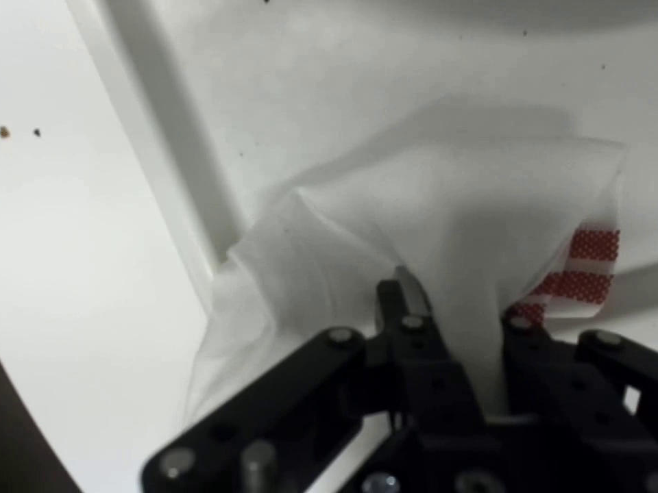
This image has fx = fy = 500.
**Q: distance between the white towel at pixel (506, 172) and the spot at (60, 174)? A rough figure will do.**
I'd say 177 mm.

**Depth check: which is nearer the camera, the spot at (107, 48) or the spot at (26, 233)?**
That's the spot at (107, 48).

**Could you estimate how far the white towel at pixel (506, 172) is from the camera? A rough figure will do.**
I'd estimate 150 mm.

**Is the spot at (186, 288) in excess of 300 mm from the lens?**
No

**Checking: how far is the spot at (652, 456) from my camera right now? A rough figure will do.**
Maybe 76 mm.

